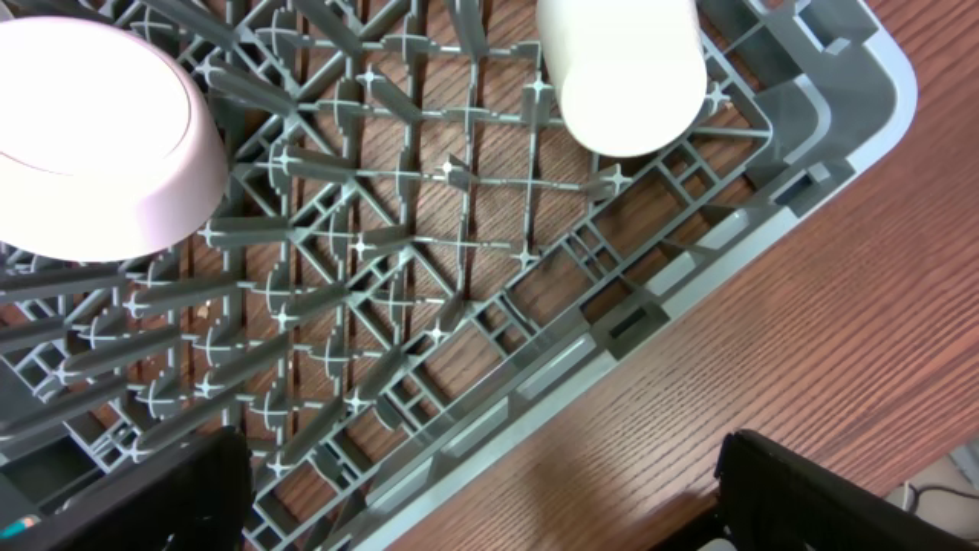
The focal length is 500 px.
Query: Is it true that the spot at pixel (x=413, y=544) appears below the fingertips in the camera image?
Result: Yep.
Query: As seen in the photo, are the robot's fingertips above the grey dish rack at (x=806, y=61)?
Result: Nope.
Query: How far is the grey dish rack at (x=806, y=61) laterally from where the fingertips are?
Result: Approximately 5.8 inches to the right.
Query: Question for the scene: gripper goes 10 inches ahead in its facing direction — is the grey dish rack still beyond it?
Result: Nope
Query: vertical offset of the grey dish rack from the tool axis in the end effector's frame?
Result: Go 2.6 inches up.
